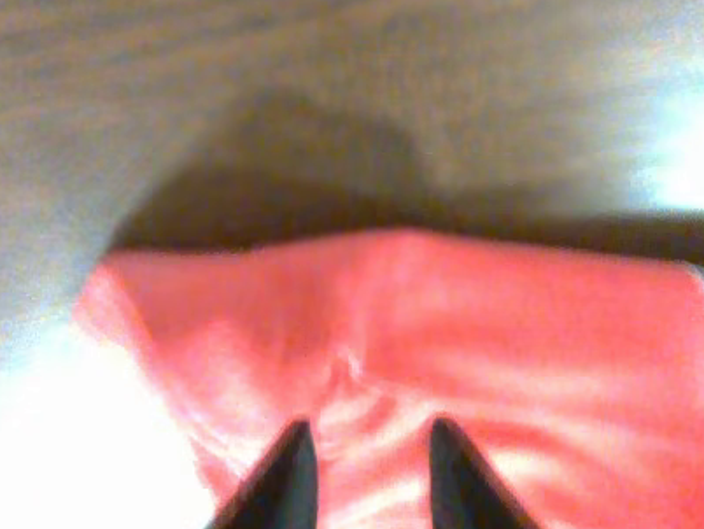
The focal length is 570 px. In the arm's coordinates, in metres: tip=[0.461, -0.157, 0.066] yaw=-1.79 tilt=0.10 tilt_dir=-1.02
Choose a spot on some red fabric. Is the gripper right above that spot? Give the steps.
Red fabric: at (666, 456)
Where the gripper would land: (357, 275)
Gap right in the picture ≈ 0.101 m
Gap up in the picture ≈ -0.067 m
Picture right, in the arm's axes = (cos(yaw), sin(yaw)) = (cos(-1.79), sin(-1.79)) = (-0.217, -0.976)
Picture up, in the arm's axes = (-sin(yaw), cos(yaw)) = (0.976, -0.217)
Move = gap right · picture right + gap up · picture up = 0.101 · (-0.217, -0.976) + (-0.067) · (0.976, -0.217) = (-0.087, -0.084) m
Target = tip + move = (0.461, -0.157) + (-0.087, -0.084) = (0.374, -0.241) m
Length of the move = √((-0.087)² + (-0.084)²) = 0.121 m
Lined up (within 0.02 m)? 0.121 ≥ 0.02, so no
